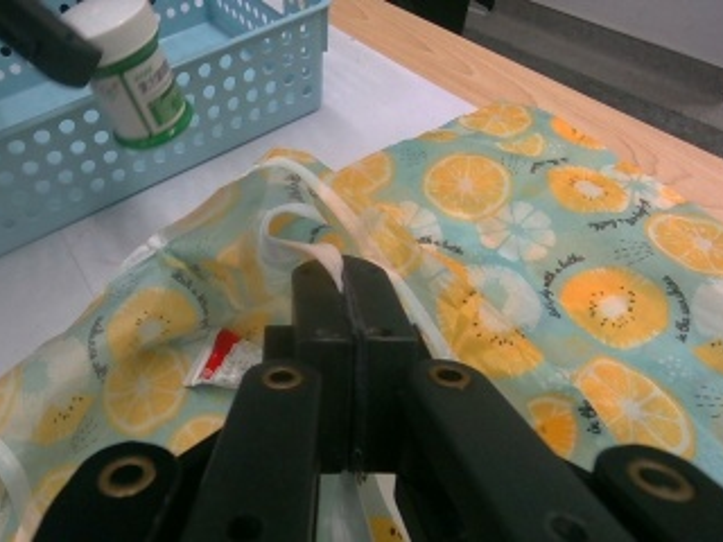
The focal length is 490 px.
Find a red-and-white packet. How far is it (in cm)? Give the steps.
Pixel: (229, 355)
Endpoints: (214, 385), (240, 337)
Apparent size = √((240 - 214)² + (385 - 337)²) = 55 px
Real size ≈ 2.6 cm
Distance from the camera = focal length × real size / apparent size = 490 × 2.6 / 55 = 23.2 cm
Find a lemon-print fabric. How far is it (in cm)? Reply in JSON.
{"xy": [575, 283], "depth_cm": 25.9}
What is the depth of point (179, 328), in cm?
23.5
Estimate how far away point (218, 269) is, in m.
0.215
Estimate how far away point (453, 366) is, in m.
0.077
